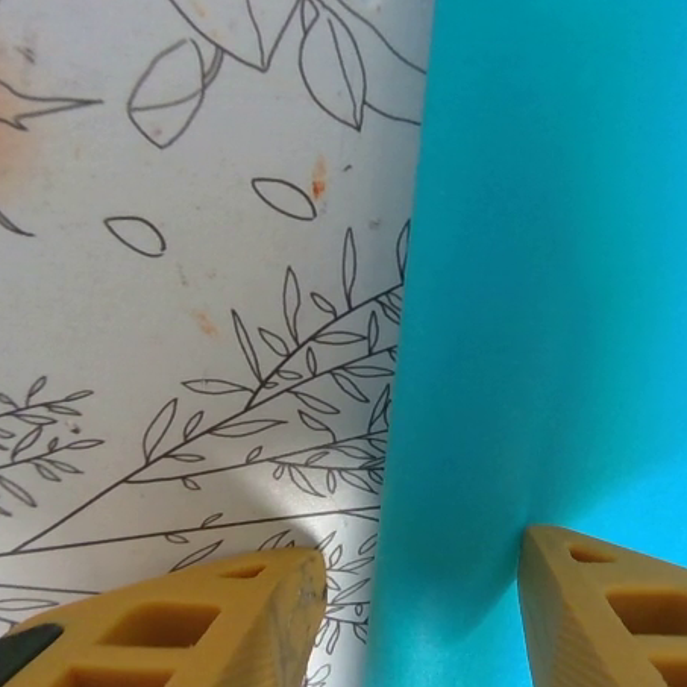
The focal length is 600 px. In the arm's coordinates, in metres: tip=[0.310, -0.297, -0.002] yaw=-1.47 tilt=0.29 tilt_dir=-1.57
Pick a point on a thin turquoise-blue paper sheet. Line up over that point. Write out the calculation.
Thin turquoise-blue paper sheet: pixel (649, 267)
Spot straight below the gripper: (410, 557)
Gap right in the image ≈ 0.035 m
Gap up in the image ≈ 0.044 m
Image right, in the arm's axes = (cos(yaw), sin(yaw)) = (cos(-1.47), sin(-1.47)) = (0.101, -0.995)
Image up, in the arm's axes = (-sin(yaw), cos(yaw)) = (0.995, 0.101)
Move = gap right × image right + gap up × image up = 0.035 × (0.101, -0.995) + 0.044 × (0.995, 0.101) = (0.047, -0.030) m
Target = tip + move = (0.310, -0.297) + (0.047, -0.030) = (0.357, -0.327) m
Distance to move = √(0.047² + (-0.030)²) = 0.056 m
Lined up before moving (within 0.02 m)? 0.056 ≥ 0.02, so no
